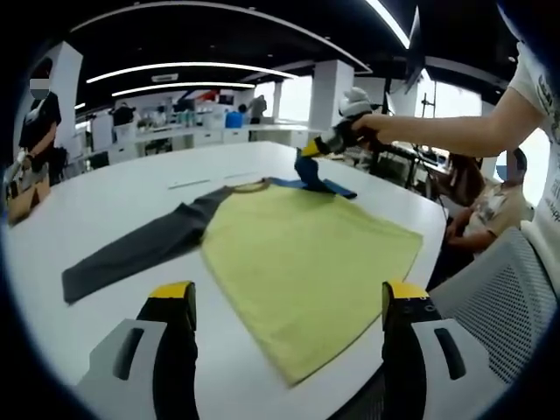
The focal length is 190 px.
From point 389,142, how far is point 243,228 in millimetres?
324

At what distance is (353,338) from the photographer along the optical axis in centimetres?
15.2

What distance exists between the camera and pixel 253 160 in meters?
0.750

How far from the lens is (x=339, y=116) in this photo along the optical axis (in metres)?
3.807

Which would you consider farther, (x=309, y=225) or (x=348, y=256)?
(x=309, y=225)

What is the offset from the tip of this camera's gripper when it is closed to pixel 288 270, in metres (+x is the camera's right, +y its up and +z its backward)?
(0.003, -0.036, -0.116)

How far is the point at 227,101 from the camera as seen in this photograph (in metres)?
5.076

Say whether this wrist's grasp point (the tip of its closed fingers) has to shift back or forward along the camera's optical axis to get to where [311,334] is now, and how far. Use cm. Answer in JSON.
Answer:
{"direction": "forward", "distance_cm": 3.3}

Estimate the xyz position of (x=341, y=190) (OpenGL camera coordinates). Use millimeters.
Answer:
(151, 47, -505)

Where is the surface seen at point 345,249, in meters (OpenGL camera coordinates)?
(0.094, -0.070, -0.288)

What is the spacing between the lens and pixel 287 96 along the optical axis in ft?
16.446

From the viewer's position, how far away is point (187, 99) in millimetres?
4436

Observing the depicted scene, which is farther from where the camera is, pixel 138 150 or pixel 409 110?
pixel 409 110

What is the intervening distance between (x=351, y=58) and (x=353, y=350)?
464.1 cm

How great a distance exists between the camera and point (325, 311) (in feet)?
0.606

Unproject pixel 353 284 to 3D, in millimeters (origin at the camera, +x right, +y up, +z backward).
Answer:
(88, -105, -223)

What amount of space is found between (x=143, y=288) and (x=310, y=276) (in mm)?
229

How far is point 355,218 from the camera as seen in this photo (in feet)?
1.258

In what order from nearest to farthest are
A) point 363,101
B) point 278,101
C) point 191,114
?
point 363,101, point 191,114, point 278,101

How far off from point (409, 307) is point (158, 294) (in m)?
0.139

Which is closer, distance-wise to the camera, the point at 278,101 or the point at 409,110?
the point at 409,110

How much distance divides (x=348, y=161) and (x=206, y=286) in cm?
360.3

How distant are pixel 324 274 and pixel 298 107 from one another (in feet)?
18.000

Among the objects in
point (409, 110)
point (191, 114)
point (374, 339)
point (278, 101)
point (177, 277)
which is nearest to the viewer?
point (374, 339)

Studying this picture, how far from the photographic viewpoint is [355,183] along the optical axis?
1.985 ft

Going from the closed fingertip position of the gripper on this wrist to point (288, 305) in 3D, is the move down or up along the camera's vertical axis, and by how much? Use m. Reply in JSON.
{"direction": "down", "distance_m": 0.062}

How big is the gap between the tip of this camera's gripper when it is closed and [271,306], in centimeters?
9.1
